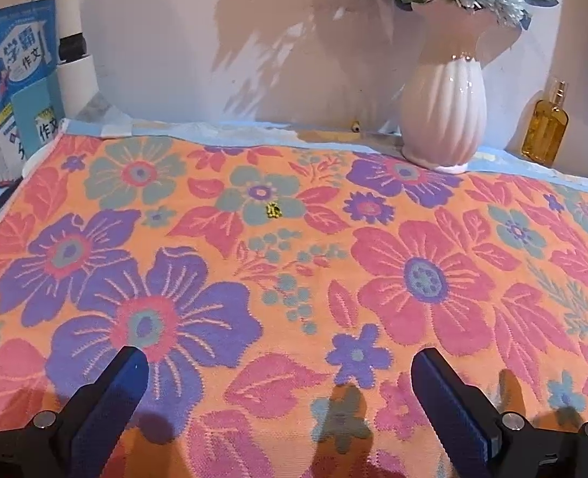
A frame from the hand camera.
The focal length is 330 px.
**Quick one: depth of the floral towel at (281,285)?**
18.4 centimeters

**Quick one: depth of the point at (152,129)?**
32.1 centimeters

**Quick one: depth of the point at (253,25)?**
32.4 centimeters

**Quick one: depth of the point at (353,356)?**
15.2 centimeters

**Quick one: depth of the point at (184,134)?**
32.4 centimeters

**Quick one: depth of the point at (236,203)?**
24.1 centimeters

